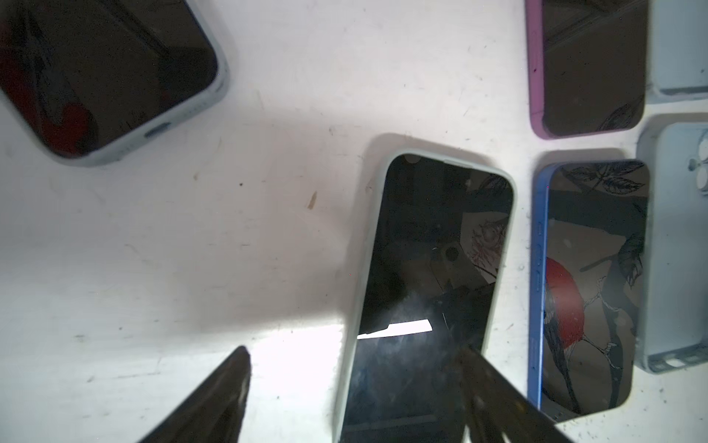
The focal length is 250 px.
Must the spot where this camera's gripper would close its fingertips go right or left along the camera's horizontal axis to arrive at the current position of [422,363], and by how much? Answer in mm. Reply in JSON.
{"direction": "right", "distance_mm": 36}

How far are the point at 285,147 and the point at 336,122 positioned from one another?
2.6 centimetres

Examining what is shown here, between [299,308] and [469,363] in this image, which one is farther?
[299,308]

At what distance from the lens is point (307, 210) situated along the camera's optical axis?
0.389 feet

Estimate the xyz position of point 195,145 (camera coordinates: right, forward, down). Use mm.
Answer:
(-68, 107, -29)

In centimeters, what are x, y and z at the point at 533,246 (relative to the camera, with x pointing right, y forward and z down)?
(10.4, 14.2, 1.6)

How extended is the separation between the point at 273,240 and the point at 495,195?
0.111 meters

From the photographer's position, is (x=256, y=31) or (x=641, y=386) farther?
(x=641, y=386)

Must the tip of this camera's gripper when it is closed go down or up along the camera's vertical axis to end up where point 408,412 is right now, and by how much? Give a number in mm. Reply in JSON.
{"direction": "down", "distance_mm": 46}

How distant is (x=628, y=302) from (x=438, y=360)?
0.422 feet

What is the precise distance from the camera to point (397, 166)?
11.4cm

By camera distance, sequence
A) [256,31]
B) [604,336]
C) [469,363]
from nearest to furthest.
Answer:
[469,363] → [256,31] → [604,336]

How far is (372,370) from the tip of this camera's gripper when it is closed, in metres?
0.036

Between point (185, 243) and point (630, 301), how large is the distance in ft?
0.825

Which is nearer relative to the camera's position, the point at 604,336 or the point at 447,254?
the point at 447,254

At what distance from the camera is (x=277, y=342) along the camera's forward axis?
0.394 ft

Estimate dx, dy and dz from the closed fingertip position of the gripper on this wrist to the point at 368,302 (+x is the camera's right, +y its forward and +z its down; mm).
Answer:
(8, 23, -12)

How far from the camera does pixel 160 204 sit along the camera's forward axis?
106 mm

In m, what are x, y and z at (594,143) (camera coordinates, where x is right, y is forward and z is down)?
(0.143, 0.147, -0.041)

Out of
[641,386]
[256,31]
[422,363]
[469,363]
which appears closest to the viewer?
[469,363]

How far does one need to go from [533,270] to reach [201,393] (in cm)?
16.5

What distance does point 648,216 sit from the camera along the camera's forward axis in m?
0.149

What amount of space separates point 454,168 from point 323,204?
2.56 inches

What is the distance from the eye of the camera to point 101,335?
10.6 centimetres

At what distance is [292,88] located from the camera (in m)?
0.113

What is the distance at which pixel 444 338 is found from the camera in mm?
130

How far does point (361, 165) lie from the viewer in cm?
12.2
